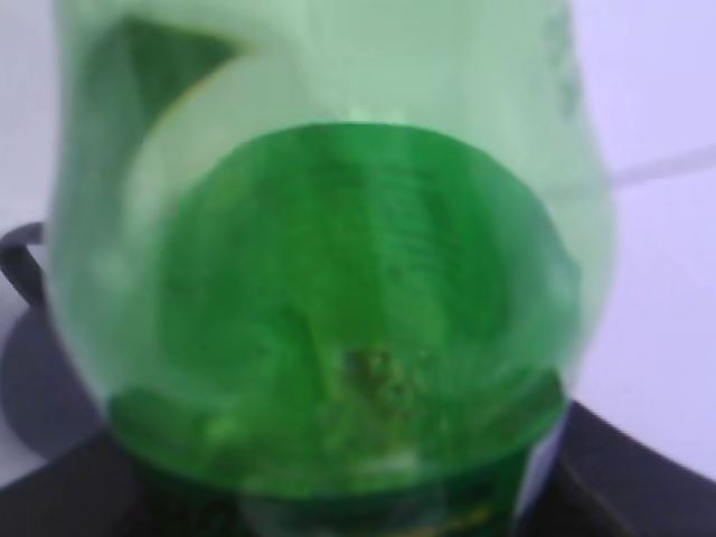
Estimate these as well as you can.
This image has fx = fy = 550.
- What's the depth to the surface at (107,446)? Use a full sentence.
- From the lens, the surface at (107,446) is about 7.4 cm away.
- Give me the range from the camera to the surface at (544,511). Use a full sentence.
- The photo places the surface at (544,511) at a depth of 6.3 cm.
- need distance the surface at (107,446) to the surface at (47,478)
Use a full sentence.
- Measured in 3D, the distance from the surface at (107,446) to the surface at (47,478) is 0.8 cm.
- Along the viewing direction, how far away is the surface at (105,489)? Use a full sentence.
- The surface at (105,489) has a depth from the camera of 6.4 cm.
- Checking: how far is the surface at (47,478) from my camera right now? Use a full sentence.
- From the lens, the surface at (47,478) is about 6.7 cm away.
